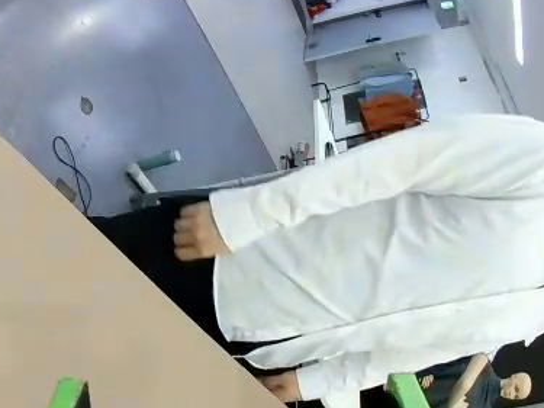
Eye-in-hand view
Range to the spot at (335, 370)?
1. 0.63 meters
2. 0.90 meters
2
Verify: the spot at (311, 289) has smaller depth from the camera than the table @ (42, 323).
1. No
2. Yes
1
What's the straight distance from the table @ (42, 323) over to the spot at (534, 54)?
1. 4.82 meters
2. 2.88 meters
1
